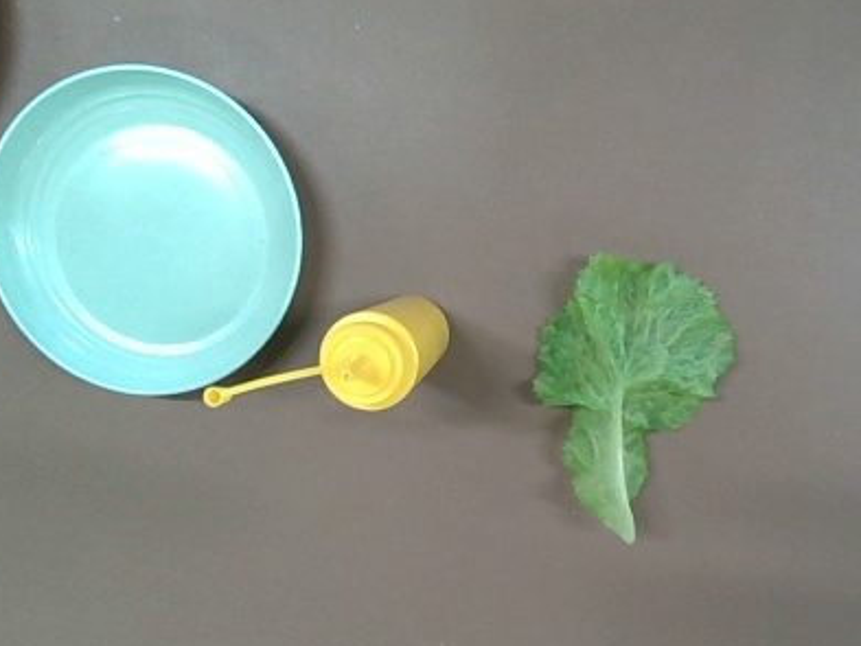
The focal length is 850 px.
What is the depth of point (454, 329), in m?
0.541
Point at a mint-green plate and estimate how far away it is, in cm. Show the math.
Pixel: (141, 202)
Endpoints: (142, 66), (142, 393)
Span in the image = 393 − 66 = 327 px
Actual span ≈ 19.8 cm
Depth = focal length × actual span / span in the image = 850 × 19.8 / 327 = 51.5 cm
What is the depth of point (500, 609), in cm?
56.8
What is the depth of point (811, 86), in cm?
50.8
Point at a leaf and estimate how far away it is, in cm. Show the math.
Pixel: (638, 353)
Endpoints: (570, 466), (680, 272)
Span in the image = √((680 − 570)² + (466 − 272)²) = 223 px
Actual span ≈ 13.9 cm
Depth = focal length × actual span / span in the image = 850 × 13.9 / 223 = 53.0 cm
